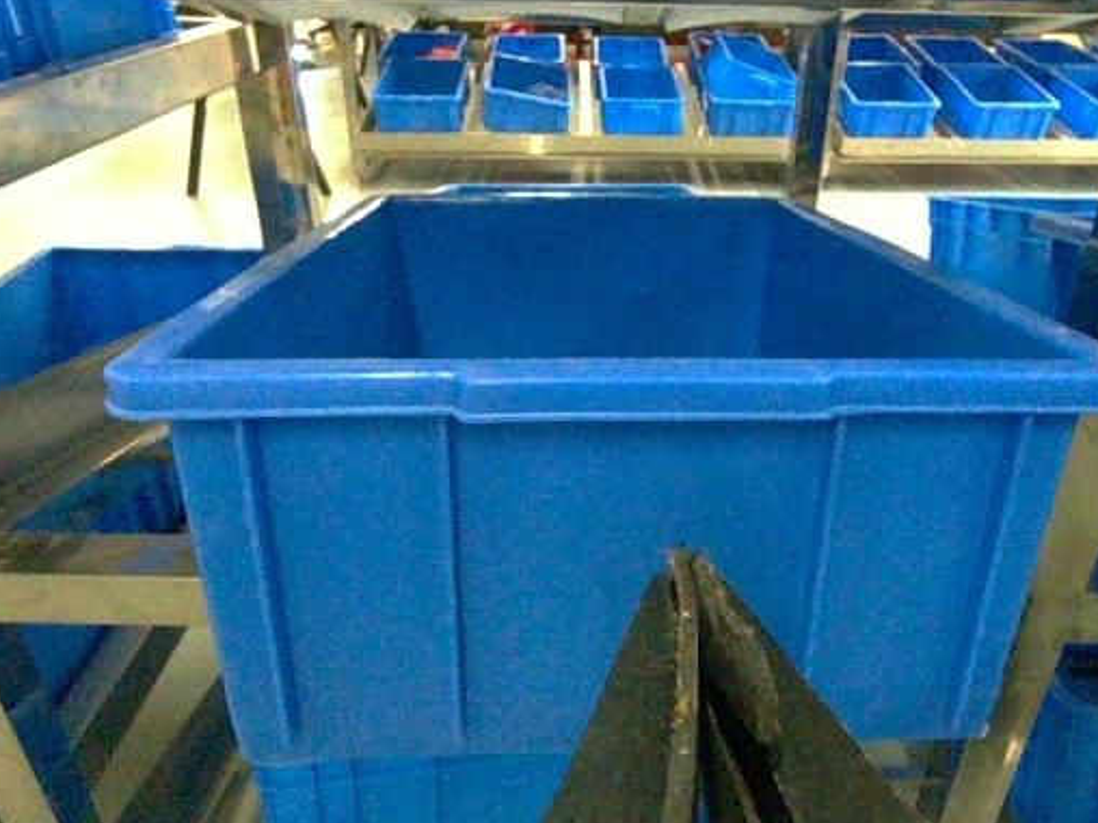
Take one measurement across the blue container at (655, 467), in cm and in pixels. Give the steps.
Actual size ≈ 31.1 cm
Edge pixels: (184, 487), (1063, 451)
Size in pixels = √((1063 - 184)² + (487 - 451)²) = 880 px
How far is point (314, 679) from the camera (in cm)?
33.4
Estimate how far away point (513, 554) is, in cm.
31.3
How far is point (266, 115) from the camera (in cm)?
103.6
